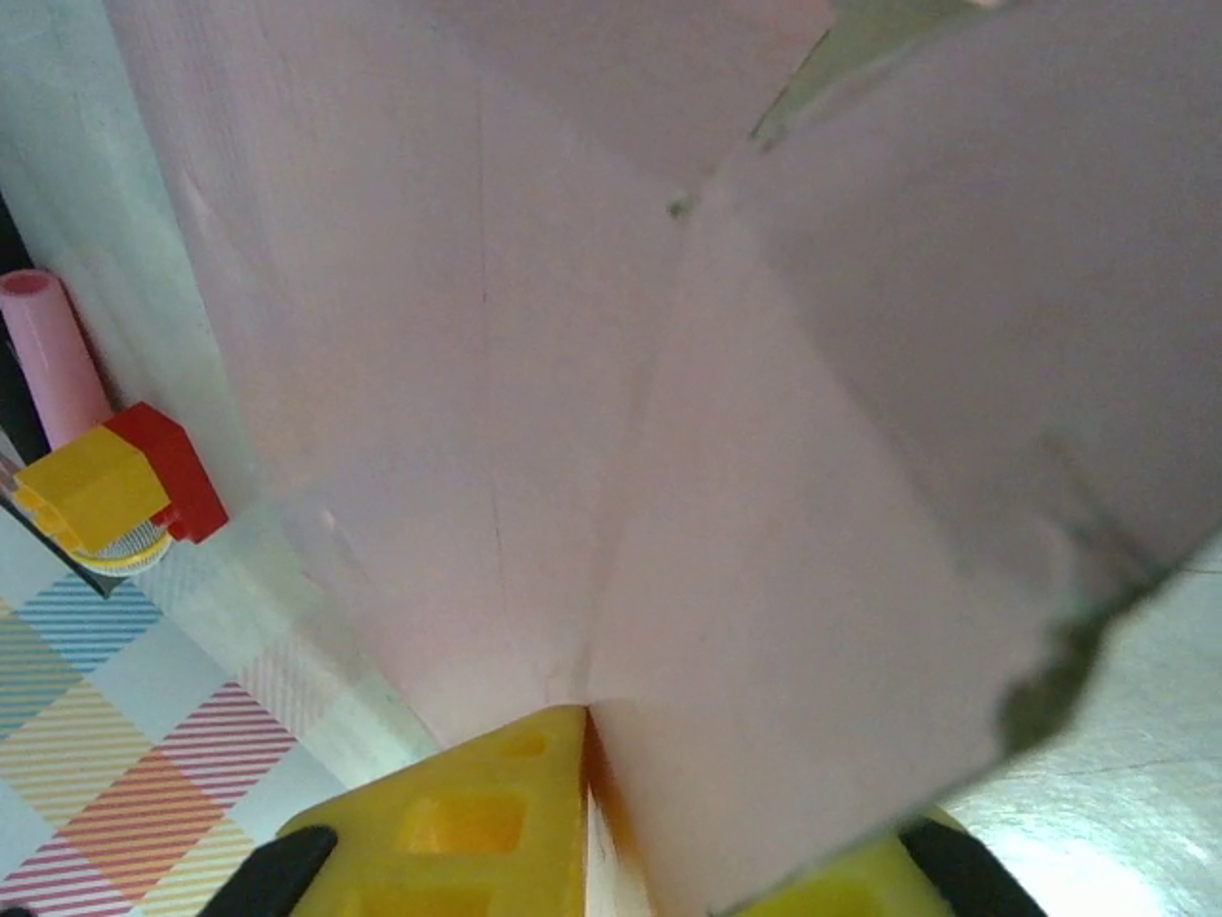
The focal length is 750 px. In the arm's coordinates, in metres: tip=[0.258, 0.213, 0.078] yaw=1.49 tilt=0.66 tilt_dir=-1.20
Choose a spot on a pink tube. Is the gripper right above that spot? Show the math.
Pink tube: pixel (62, 373)
Spot straight below the gripper: (826, 453)
Offset right in the picture ≈ -0.317 m
Offset up in the picture ≈ -0.093 m (measured in the arm's xy plane; from this camera angle, the point appears above the landing spot)
Picture right, in the arm's axes = (cos(yaw), sin(yaw)) = (cos(1.49), sin(1.49)) = (0.081, 0.997)
Picture up, in the arm's axes = (-sin(yaw), cos(yaw)) = (-0.997, 0.081)
Move = offset right × picture right + offset up × picture up = -0.317 × (0.081, 0.997) + (-0.093) × (-0.997, 0.081) = (0.067, -0.324) m
Target = tip + move = (0.258, 0.213) + (0.067, -0.324) = (0.325, -0.111) m
Length of the move = √(0.067² + (-0.324)²) = 0.331 m
Lined up (within 0.02 m)? 0.331 ≥ 0.02, so no
